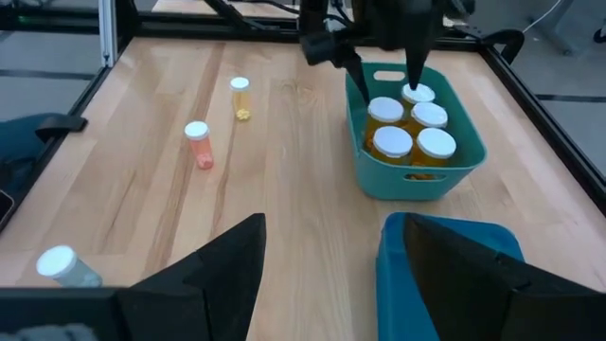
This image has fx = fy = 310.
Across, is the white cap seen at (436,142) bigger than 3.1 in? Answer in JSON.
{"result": false}
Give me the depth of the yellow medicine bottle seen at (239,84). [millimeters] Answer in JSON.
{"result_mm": 423}
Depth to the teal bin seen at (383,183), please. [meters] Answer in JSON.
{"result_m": 0.352}
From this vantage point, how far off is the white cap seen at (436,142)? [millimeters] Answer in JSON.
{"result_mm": 361}
